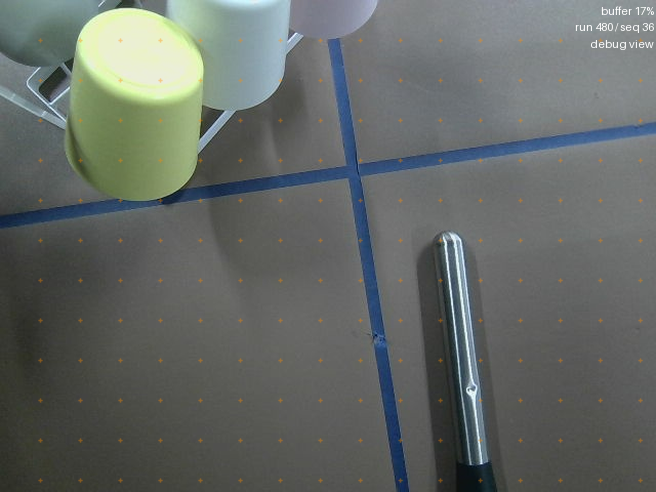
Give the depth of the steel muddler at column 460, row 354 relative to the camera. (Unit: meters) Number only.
0.356
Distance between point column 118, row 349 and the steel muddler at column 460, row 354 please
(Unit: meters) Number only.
0.260
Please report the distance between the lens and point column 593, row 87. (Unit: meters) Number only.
0.385
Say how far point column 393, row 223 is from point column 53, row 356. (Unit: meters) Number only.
0.280
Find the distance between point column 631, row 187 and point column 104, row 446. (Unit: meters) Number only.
0.461
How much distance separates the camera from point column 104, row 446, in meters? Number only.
0.362
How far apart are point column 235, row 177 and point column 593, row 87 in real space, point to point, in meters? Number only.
0.298
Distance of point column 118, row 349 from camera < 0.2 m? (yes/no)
No.
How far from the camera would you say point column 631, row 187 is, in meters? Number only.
0.383
